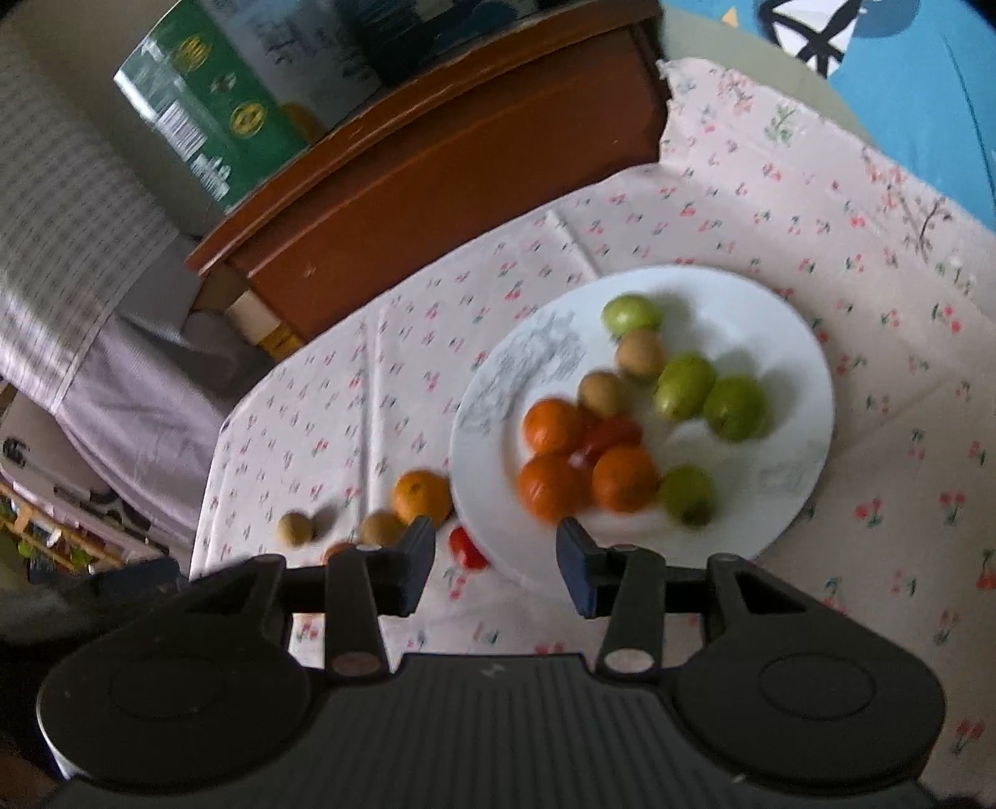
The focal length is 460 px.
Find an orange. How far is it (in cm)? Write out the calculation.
Position in the image: (624, 476)
Edges: (624, 445), (624, 513)
Apparent size = 513 - 445 = 68 px
Physical size: about 2.9 cm
Depth = focal length * physical size / apparent size = 460 * 2.9 / 68 = 19.6 cm
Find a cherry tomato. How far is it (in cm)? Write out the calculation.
Position in the image: (468, 557)
Edges: (451, 531), (478, 569)
Apparent size = sqrt((478 - 451)^2 + (569 - 531)^2) = 47 px
Physical size: about 2.4 cm
Depth = focal length * physical size / apparent size = 460 * 2.4 / 47 = 23.5 cm
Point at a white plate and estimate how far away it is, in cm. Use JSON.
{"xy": [724, 315], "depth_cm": 23.2}
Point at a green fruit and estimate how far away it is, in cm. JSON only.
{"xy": [686, 380], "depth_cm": 19.9}
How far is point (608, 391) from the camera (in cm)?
22.1
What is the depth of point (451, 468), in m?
0.256
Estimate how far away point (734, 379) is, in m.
0.183
